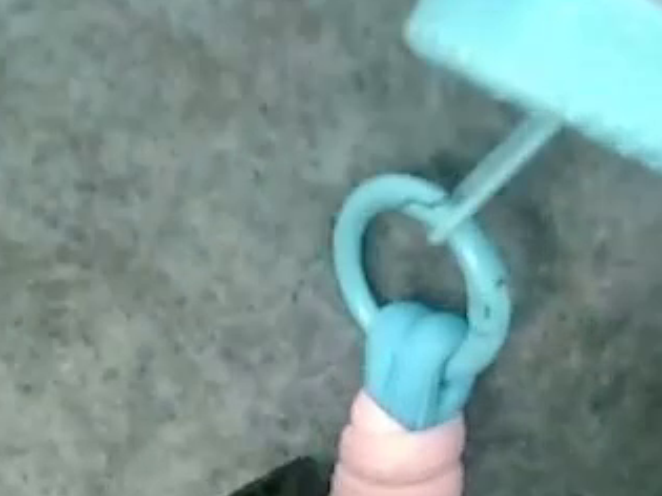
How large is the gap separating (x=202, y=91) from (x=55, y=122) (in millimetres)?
16

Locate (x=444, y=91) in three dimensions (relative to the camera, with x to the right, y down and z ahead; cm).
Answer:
(1.2, -1.6, 10.1)

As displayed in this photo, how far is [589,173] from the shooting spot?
0.335 feet

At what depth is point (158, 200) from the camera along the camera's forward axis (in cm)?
10.7

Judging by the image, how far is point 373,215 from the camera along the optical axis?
10.4 cm

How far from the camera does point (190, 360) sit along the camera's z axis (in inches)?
4.42

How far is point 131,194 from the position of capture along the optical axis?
10.8cm

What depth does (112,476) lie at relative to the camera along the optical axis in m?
0.117

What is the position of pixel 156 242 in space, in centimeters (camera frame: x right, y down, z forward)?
(-2.0, 0.0, 10.9)

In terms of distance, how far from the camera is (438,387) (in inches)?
3.91

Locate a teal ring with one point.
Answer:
[419,274]

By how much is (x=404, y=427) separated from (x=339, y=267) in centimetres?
1.9

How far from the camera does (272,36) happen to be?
0.334 ft

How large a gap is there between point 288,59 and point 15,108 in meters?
0.030
